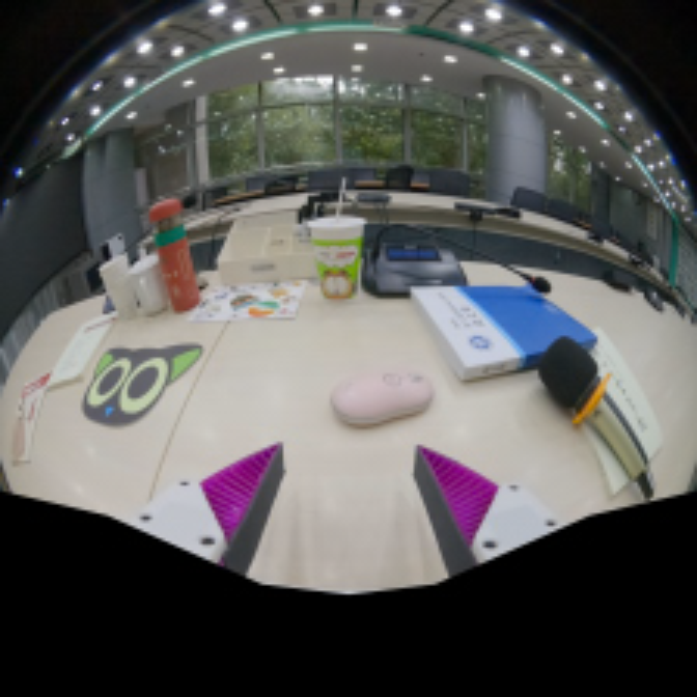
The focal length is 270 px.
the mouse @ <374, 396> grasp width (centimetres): 5
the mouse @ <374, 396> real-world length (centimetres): 10
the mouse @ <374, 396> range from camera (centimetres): 25
